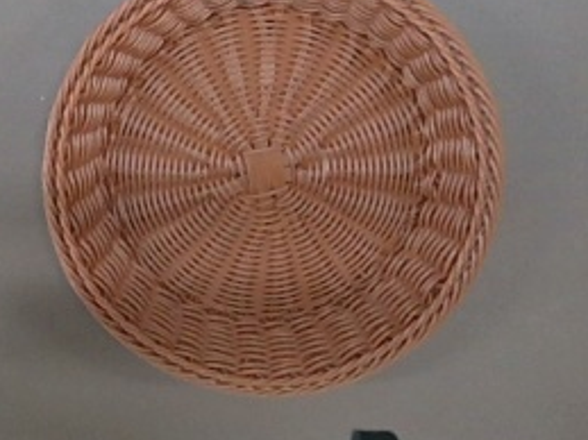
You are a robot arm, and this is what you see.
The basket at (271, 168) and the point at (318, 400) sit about 180 mm from each other.
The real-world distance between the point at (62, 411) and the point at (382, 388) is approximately 236 mm.
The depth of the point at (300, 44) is 588 mm.
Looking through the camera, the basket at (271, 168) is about 605 mm away.
